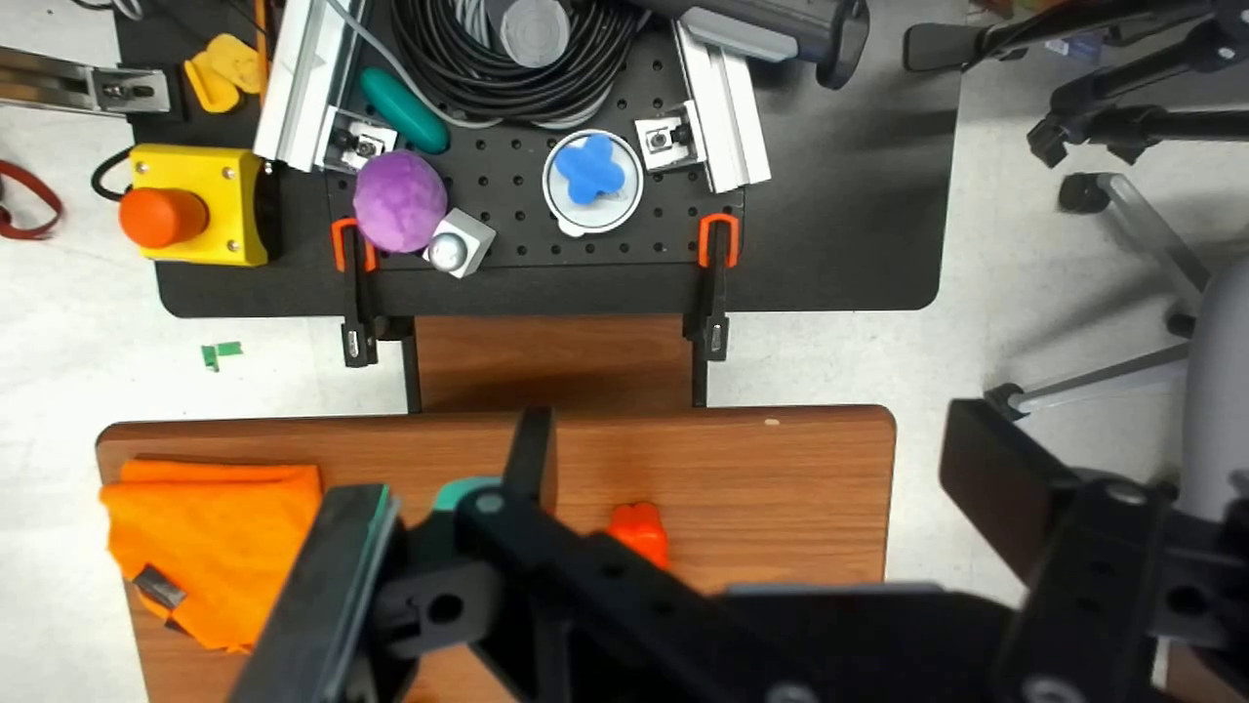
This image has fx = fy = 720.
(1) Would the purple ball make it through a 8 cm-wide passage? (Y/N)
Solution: Y
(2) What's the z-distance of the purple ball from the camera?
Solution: 46.8 cm
